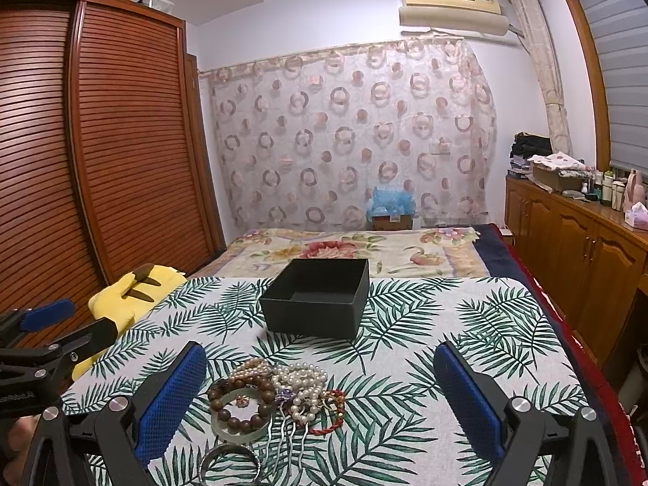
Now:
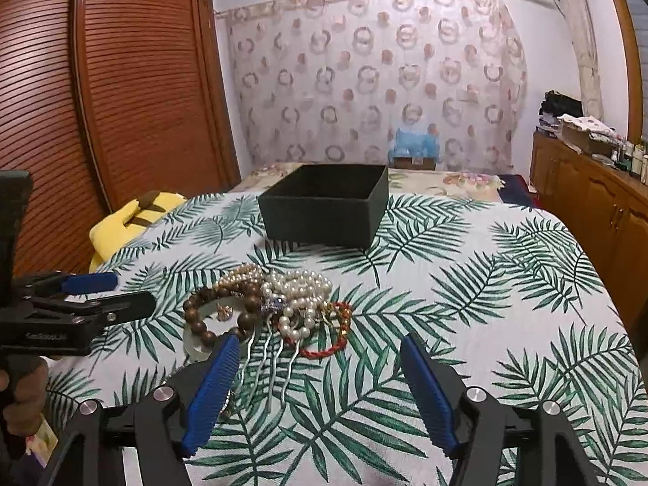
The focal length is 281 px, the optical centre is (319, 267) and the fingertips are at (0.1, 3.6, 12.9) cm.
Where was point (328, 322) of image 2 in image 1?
[328, 407]
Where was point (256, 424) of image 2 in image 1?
[282, 485]
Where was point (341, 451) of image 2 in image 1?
out of view
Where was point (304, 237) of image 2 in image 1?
[300, 331]
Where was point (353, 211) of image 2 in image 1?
[340, 312]
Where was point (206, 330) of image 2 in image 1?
[230, 417]
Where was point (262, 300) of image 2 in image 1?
[274, 392]
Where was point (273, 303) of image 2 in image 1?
[283, 393]
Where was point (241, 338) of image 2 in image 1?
[261, 422]
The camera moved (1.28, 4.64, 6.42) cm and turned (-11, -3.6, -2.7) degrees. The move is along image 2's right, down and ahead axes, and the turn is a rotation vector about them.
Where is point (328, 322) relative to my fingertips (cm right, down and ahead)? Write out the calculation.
Match in image 1: (328, 407)
Lens distortion: too large to triangulate
Depth: about 21.0 cm
Right of the camera = (x - centre x) * depth / focal length = (328 - 319) * 21.0 / 281 = 0.7 cm
Down from the camera = (y - centre y) * depth / focal length = (322 - 267) * 21.0 / 281 = 4.1 cm
Offset = (right, down, depth) - fingertips = (0.7, 4.1, 21.0) - (0.1, 3.6, 12.9) = (0.6, 0.5, 8.1) cm
Between the fingers? no
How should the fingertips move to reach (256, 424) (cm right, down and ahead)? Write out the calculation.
Match in image 1: (282, 485)
Lens distortion: too large to triangulate
Depth: about 15.3 cm
Right of the camera: about -3.9 cm
Down from the camera: about 9.9 cm
Offset = (right, down, depth) - fingertips = (-3.9, 9.9, 15.3) - (0.1, 3.6, 12.9) = (-4.0, 6.3, 2.4) cm
Between the fingers? no
